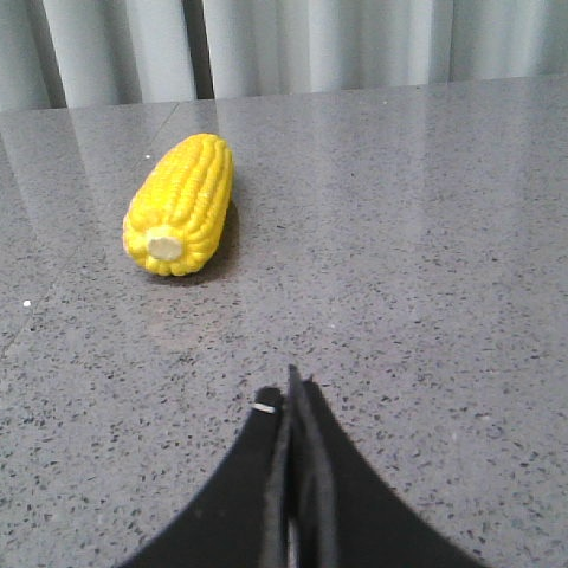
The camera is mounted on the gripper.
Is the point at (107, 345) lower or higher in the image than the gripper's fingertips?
Higher.

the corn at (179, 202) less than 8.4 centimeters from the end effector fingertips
No.

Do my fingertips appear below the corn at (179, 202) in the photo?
Yes.

